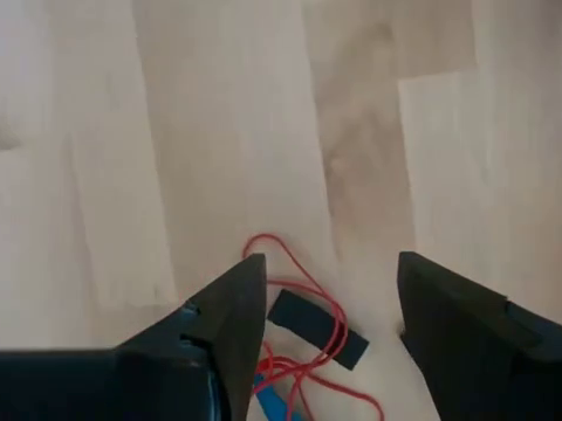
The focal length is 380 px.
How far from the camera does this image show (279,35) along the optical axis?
215 millimetres

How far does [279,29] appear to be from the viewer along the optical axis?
0.215m

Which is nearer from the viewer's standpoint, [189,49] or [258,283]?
[258,283]

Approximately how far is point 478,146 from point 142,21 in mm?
205

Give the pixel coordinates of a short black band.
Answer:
[319, 328]

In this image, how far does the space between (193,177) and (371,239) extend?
0.357 ft

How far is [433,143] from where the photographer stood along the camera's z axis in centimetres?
21.8

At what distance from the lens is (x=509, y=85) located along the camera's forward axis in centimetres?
21.5

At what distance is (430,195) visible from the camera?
8.63 inches

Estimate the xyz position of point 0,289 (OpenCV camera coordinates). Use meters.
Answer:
(-0.164, 0.046, 0.226)

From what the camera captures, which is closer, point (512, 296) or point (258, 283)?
point (258, 283)

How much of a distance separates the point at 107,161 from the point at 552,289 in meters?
0.271

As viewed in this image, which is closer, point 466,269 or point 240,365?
point 240,365

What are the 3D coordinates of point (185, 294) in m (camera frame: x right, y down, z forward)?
(-0.056, 0.049, 0.224)

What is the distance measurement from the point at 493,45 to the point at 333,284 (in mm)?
166

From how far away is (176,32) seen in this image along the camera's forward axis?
216mm

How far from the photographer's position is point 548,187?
21.8 centimetres

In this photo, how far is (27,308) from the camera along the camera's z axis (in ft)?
0.744
